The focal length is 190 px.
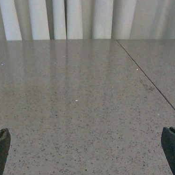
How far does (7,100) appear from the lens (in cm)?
33.3

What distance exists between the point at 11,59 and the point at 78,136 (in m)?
0.368

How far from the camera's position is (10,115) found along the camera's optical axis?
0.971 ft

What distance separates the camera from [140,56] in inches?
22.78

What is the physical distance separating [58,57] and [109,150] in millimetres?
365

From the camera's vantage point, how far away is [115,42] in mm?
702

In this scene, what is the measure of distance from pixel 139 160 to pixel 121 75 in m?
0.251

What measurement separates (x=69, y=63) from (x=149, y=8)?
1.393ft

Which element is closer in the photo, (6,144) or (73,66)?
(6,144)

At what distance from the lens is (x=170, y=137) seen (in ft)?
0.322

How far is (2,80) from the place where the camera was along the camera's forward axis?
0.406m

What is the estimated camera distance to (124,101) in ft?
1.166

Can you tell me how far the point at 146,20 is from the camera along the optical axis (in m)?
0.753

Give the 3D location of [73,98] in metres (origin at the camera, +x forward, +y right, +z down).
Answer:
(0.355, -0.027, 0.020)

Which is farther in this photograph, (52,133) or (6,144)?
(52,133)

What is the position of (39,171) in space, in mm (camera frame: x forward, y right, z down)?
(211, -56, 98)

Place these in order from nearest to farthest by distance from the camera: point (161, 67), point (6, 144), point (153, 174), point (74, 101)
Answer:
point (6, 144) → point (153, 174) → point (74, 101) → point (161, 67)

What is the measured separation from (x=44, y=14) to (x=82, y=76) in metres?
0.367

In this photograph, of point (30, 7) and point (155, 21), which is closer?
point (30, 7)

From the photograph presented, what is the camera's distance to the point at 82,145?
0.827 ft

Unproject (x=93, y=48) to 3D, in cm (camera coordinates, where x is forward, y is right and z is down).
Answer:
(63.4, 1.8, -13.1)

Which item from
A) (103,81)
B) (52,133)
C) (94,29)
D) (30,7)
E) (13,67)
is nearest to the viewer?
(52,133)

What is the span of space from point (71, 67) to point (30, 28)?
337 mm
